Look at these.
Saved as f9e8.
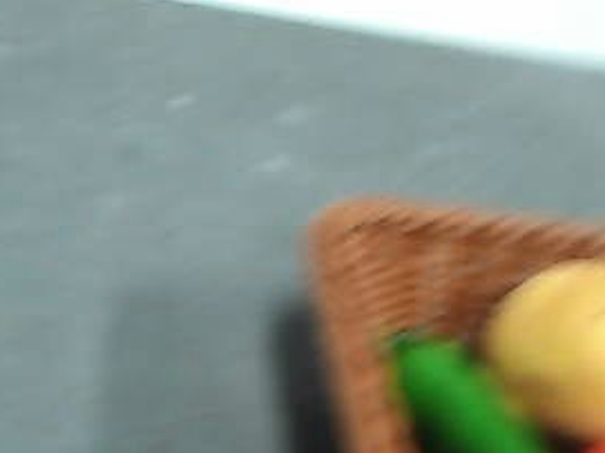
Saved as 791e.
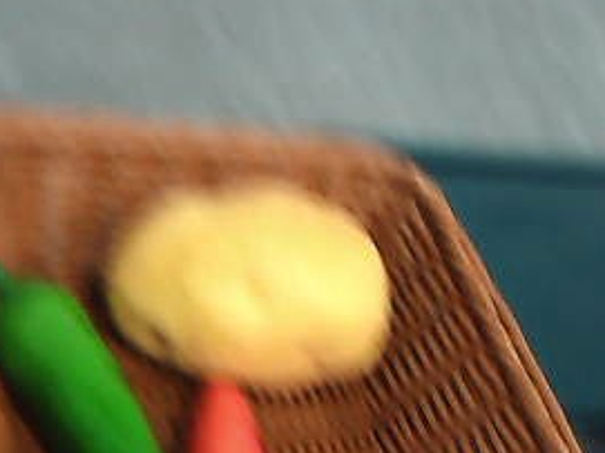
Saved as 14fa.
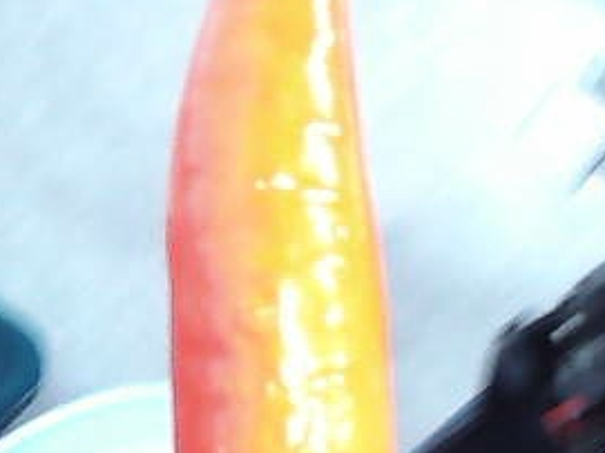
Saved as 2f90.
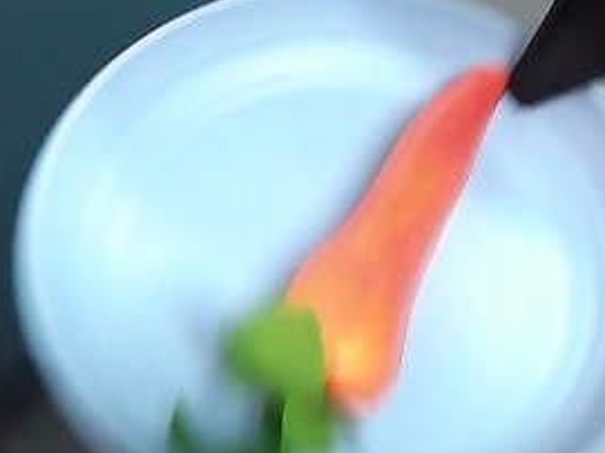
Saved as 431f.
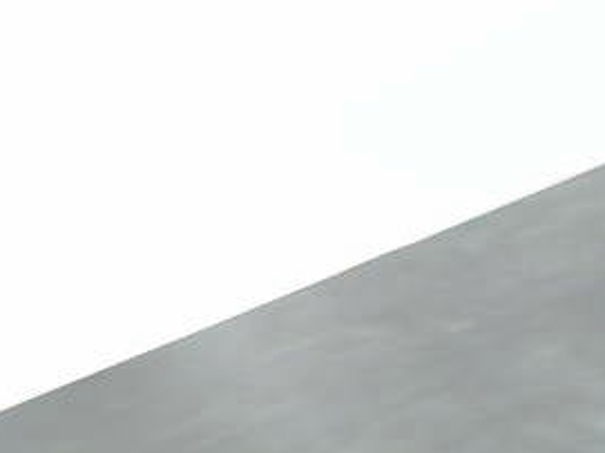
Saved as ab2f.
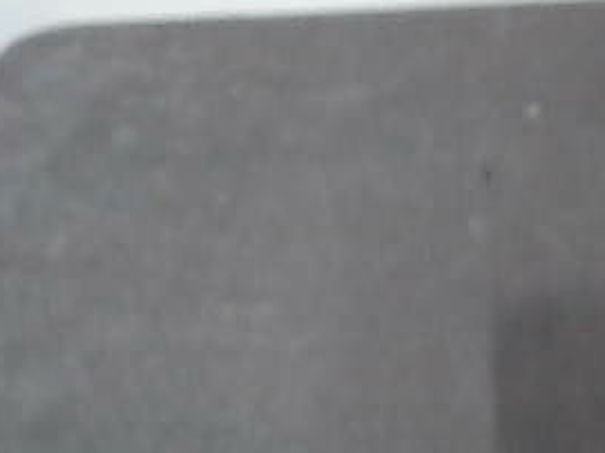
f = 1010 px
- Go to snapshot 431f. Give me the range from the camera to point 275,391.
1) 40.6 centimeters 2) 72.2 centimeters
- 2)
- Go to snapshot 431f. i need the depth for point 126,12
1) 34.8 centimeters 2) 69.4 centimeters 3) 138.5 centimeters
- 2)
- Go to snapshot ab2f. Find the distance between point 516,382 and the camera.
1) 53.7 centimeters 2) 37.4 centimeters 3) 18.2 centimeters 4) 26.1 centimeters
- 2)
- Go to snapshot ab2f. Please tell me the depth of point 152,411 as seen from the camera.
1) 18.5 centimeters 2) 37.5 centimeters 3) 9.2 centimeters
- 2)
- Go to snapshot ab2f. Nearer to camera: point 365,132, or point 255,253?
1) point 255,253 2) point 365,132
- 1)
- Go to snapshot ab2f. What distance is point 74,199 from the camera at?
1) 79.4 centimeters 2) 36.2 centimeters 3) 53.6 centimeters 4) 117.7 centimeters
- 3)
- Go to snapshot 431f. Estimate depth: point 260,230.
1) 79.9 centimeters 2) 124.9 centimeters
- 1)
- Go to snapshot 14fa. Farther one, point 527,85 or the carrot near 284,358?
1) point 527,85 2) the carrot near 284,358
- 1)
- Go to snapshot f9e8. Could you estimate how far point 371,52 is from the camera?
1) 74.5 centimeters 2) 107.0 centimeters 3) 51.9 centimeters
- 1)
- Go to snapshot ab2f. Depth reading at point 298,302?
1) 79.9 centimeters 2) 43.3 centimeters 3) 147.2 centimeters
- 2)
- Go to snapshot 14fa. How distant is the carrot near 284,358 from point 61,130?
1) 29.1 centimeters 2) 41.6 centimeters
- 2)
